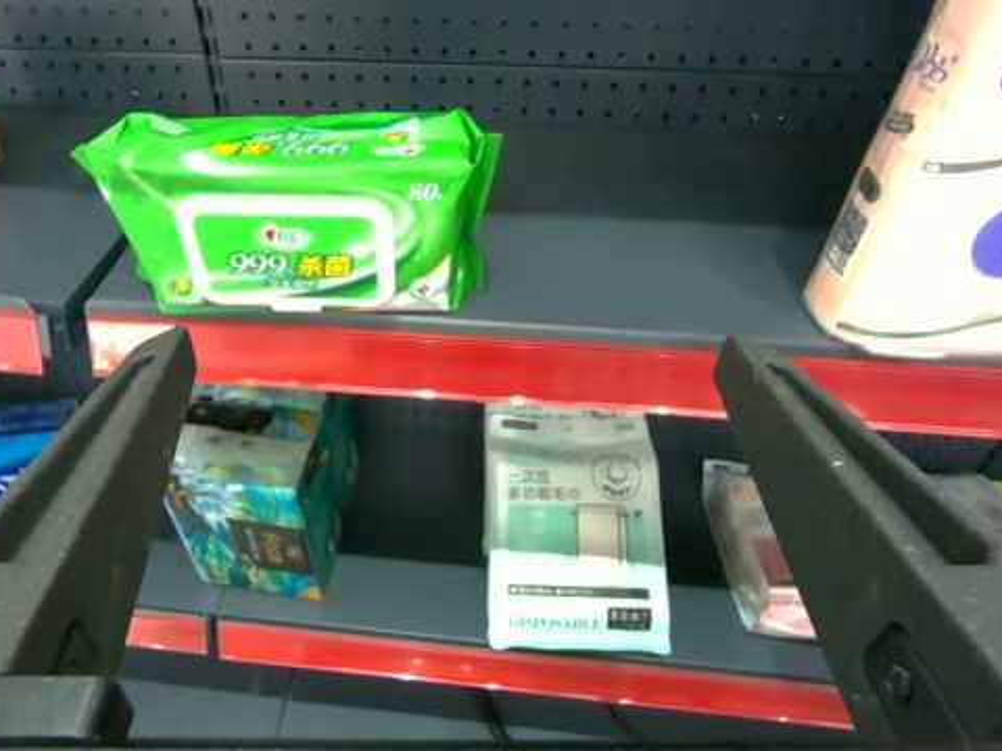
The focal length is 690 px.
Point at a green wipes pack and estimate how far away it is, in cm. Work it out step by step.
Position in the image: (287, 211)
Edge pixels: (116, 213), (481, 210)
Apparent size = √((481 − 116)² + (213 − 210)²) = 365 px
Physical size ≈ 19.3 cm
Distance = focal length × physical size ÷ apparent size = 690 × 19.3 ÷ 365 = 36.5 cm
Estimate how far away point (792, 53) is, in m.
0.539
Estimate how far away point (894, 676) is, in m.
0.084
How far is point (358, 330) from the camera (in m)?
0.400
